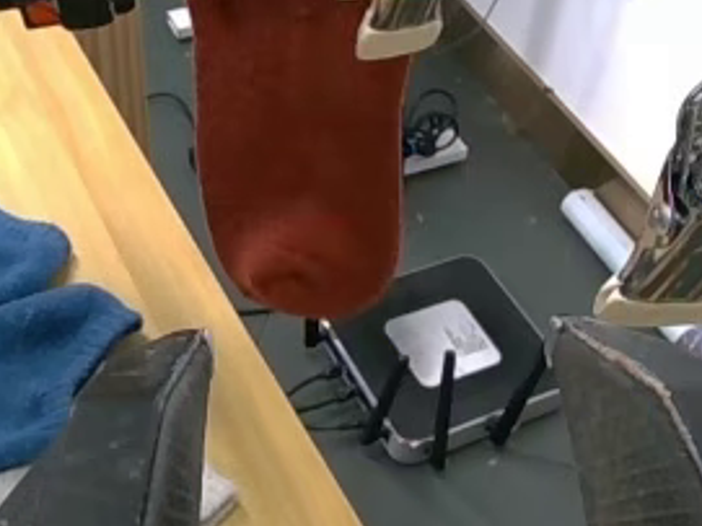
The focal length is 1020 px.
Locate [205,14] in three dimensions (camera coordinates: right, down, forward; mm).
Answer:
(-47, -80, 324)

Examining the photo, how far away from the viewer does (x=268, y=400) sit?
41.3 centimetres

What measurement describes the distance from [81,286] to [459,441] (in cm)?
88.6

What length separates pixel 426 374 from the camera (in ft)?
4.222

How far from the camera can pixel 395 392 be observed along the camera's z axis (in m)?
1.255

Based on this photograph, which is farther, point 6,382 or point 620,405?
point 6,382

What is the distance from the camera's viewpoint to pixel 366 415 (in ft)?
4.109

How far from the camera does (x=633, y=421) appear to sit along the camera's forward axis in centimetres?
8.3

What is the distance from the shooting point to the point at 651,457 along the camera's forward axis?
0.079 meters

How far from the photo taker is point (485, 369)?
4.271 feet

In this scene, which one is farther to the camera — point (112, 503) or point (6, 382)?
point (6, 382)

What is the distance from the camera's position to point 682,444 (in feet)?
0.239

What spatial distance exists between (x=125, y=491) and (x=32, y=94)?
0.512 meters

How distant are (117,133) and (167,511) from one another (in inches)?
18.56

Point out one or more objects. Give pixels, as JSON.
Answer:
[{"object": "rust red sock", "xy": [296, 133]}]

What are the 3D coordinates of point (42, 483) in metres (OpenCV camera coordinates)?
(-0.022, 0.016, 0.073)

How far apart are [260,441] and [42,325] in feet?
0.333
